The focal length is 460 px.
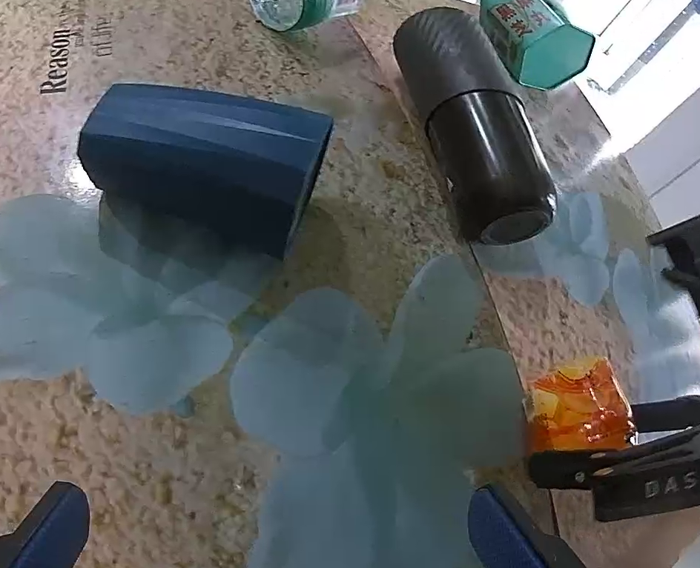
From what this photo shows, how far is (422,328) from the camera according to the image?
9.94 inches

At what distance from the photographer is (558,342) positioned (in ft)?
0.95

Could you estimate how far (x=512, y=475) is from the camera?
0.23 metres

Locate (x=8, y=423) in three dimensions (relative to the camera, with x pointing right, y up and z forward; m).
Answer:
(-0.154, -0.058, 0.157)

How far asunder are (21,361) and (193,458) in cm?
9.6

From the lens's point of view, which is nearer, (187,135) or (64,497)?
(64,497)

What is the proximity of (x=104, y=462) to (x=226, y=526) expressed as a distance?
0.06 meters

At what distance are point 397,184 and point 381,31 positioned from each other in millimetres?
192

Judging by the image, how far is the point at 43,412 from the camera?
0.543ft

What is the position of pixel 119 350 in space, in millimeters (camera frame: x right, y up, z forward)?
(-107, -29, 191)

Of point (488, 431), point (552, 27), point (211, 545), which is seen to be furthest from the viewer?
point (552, 27)

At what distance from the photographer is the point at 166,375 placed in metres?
0.19

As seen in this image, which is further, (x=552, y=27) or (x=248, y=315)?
(x=552, y=27)

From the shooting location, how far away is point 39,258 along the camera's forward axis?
194 millimetres

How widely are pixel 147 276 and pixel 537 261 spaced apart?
258 mm

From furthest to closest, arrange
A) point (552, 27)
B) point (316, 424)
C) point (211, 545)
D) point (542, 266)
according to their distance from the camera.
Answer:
point (552, 27) > point (542, 266) > point (316, 424) > point (211, 545)

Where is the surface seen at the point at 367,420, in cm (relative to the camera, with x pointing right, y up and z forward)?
(0.9, -6.7, 21.9)

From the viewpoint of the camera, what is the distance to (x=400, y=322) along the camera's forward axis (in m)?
0.25

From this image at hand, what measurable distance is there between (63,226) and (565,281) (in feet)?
1.09

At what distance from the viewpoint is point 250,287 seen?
227mm

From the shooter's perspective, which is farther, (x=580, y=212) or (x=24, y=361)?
(x=580, y=212)

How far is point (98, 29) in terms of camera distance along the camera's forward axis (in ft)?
0.91

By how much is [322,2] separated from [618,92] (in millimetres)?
2533
